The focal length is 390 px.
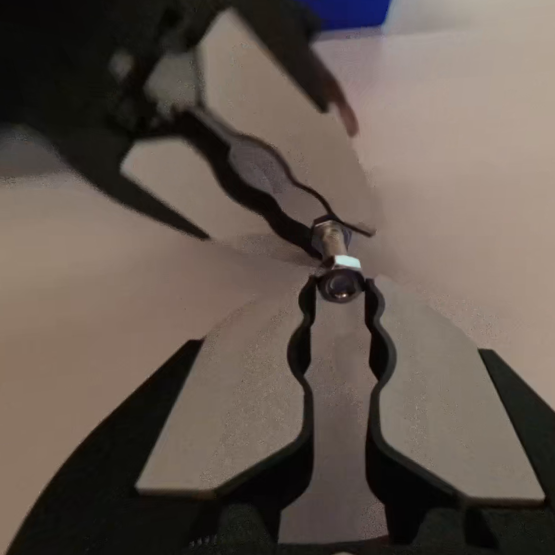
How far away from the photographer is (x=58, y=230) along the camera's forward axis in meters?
0.228

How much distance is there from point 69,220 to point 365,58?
0.230 m

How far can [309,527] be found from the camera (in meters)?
0.149

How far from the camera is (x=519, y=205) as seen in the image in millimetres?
224

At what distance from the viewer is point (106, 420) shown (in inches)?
3.05

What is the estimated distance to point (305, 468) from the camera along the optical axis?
7.3 centimetres

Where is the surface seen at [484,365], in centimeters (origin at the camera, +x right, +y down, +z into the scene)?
(4.6, 1.9, 7.9)

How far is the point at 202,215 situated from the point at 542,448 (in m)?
0.138

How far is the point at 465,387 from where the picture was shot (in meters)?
0.074

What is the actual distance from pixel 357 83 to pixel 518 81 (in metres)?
0.126

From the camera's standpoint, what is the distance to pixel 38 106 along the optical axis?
0.477 feet

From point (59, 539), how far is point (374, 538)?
0.129 metres

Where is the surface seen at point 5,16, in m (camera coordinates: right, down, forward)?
(-0.074, -0.073, 0.130)

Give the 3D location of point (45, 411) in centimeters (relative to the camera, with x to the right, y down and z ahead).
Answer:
(-9.5, 5.8, 18.1)

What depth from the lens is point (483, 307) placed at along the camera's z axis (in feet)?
0.628

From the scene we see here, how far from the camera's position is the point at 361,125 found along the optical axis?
0.263m
